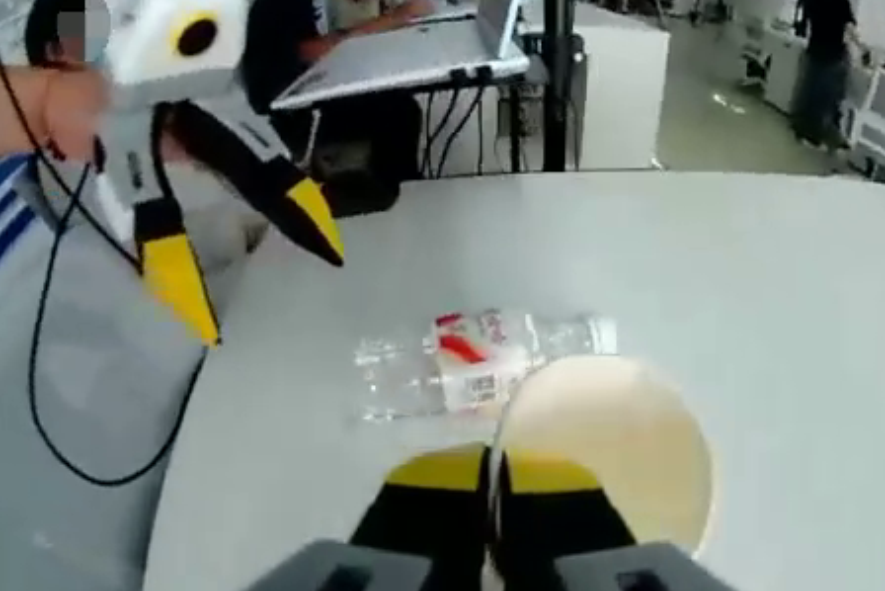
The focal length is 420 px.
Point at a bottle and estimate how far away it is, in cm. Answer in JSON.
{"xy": [455, 368], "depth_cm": 22.7}
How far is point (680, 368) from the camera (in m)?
0.275
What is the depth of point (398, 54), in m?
0.447
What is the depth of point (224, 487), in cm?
20.6
